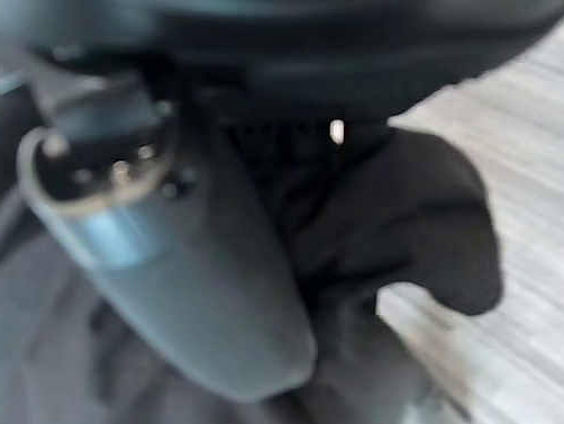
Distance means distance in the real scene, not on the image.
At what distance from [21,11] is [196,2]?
0.084ft

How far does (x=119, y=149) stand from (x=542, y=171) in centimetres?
79.0

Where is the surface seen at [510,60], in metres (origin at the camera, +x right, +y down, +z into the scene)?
(0.046, -0.030, 0.064)

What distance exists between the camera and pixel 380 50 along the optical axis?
2.14 inches

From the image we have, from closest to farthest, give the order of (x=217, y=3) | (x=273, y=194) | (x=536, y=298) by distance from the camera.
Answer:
1. (x=217, y=3)
2. (x=273, y=194)
3. (x=536, y=298)

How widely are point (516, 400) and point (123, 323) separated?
67.3 cm

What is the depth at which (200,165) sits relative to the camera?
61 mm

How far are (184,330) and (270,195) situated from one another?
2.81 inches

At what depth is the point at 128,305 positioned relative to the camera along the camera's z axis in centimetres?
6.9

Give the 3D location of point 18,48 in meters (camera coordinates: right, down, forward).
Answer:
(-0.041, -0.025, 0.055)

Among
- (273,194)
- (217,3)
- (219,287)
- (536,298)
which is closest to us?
(217,3)

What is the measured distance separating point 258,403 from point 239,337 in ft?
0.23

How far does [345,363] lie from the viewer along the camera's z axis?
0.12m

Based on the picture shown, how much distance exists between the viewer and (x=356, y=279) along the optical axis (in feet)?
0.45

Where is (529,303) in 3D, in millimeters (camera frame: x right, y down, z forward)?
(442, 163, 581)

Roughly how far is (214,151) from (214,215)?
1.2 cm

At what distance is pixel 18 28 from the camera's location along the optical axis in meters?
0.05

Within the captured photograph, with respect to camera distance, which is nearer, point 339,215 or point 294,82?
point 294,82

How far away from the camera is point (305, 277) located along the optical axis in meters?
0.13

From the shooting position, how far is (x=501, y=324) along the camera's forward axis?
59.0 cm

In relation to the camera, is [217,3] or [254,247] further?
[254,247]

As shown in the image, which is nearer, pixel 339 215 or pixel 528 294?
pixel 339 215

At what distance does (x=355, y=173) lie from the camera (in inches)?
5.50
